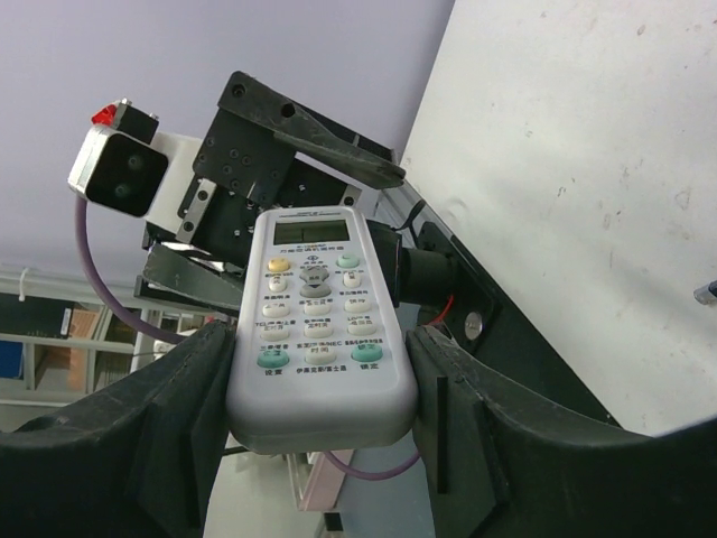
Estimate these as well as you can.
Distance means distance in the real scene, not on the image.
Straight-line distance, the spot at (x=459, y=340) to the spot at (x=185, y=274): 346 millimetres.
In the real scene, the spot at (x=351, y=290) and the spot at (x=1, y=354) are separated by 3485 millimetres, point to point.
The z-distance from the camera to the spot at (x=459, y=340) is 531 millimetres.
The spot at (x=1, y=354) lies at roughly 2828 millimetres from the camera.
